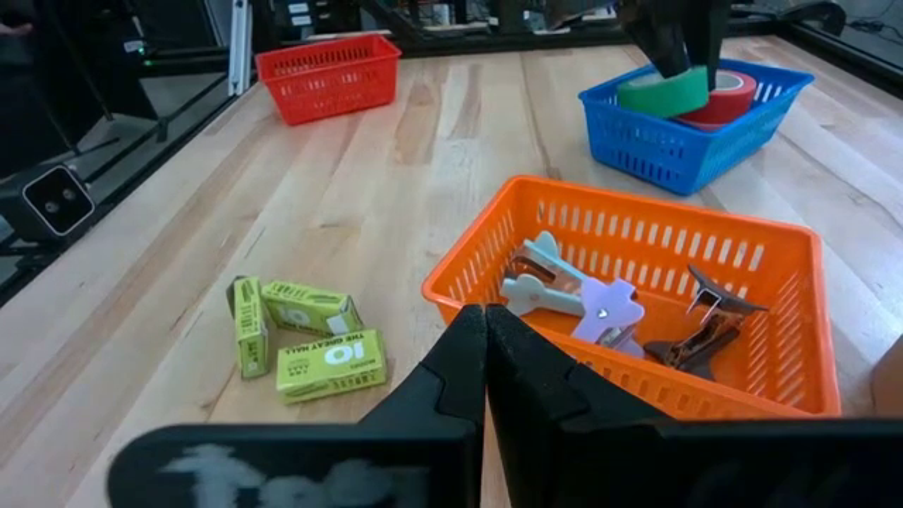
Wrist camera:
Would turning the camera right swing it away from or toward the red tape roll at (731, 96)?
toward
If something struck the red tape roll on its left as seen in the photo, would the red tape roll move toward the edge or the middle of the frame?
the edge
